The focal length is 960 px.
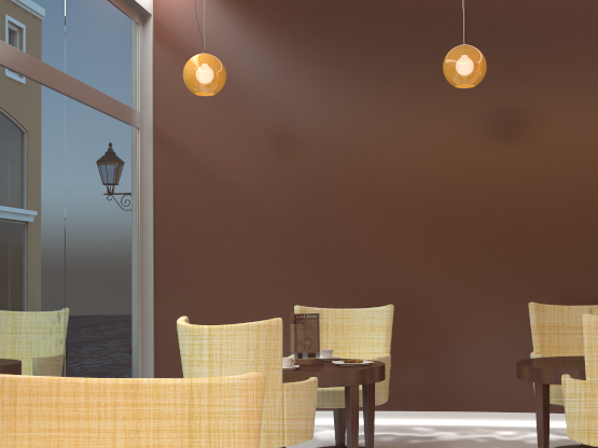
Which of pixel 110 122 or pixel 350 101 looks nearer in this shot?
pixel 110 122

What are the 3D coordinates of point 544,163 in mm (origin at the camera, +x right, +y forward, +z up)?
(1988, 7608, 494)

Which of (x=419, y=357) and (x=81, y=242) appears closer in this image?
(x=81, y=242)

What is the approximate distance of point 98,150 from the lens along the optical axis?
732 cm

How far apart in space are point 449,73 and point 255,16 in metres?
2.47

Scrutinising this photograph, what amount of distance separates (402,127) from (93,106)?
2495 millimetres

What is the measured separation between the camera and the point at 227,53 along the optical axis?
8.29 m

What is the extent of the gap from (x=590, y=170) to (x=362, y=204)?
1.89 m

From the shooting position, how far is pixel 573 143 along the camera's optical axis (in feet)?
24.7

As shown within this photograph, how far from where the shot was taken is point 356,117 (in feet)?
26.4

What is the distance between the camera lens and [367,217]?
314 inches

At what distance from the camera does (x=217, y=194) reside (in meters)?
8.24

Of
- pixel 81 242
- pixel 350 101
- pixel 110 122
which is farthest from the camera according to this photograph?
pixel 350 101

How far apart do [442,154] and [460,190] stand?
0.33 meters

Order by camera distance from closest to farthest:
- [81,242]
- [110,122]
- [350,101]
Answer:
[81,242] < [110,122] < [350,101]

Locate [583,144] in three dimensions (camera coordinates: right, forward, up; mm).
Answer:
(2278, 7503, 635)

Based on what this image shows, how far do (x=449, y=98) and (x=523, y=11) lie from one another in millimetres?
927

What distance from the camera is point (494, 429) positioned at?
24.4ft

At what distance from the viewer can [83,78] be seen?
7.05 meters

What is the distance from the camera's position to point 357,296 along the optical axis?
7978mm

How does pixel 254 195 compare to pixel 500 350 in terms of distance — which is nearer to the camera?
pixel 500 350

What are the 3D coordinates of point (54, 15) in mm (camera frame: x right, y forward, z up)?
(-1631, 6568, 1398)

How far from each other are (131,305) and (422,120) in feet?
9.34
